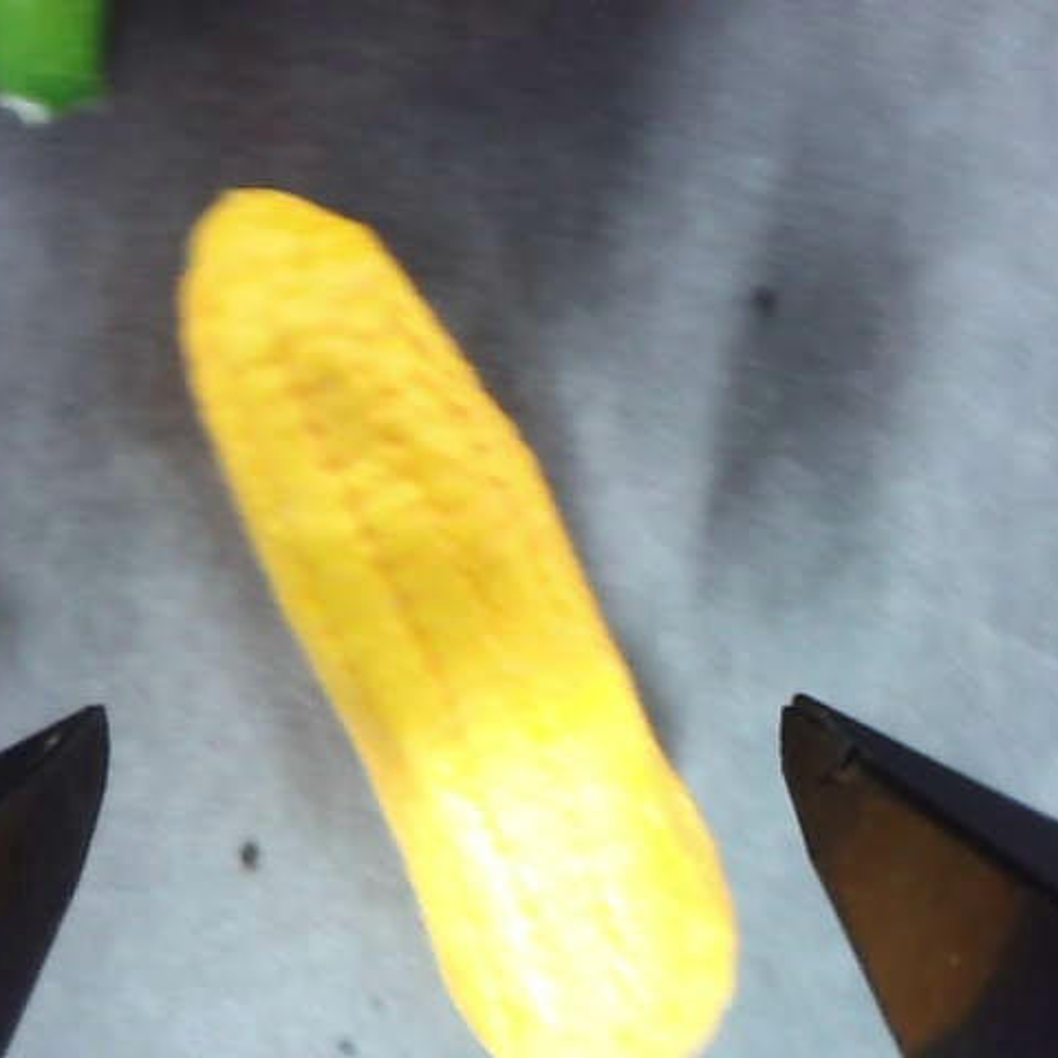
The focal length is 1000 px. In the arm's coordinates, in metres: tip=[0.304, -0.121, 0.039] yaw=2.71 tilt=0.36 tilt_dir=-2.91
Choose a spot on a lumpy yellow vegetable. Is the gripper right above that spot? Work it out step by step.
Lumpy yellow vegetable: at (455, 730)
Spot straight below the gripper: (447, 732)
Gap right in the image ≈ -0.002 m
Gap up in the image ≈ 0.004 m
Image right, in the arm's axes = (cos(yaw), sin(yaw)) = (cos(2.71), sin(2.71)) = (-0.908, 0.418)
Image up, in the arm's axes = (-sin(yaw), cos(yaw)) = (-0.418, -0.908)
Move = gap right × image right + gap up × image up = -0.002 × (-0.908, 0.418) + 0.004 × (-0.418, -0.908) = (0.000, -0.004) m
Goal = tip + move = (0.304, -0.121) + (0.000, -0.004) = (0.304, -0.125) m
Distance to move = √(0.000² + (-0.004)²) = 0.004 m
Lined up (within 0.02 m)? 0.004 < 0.02, so yes
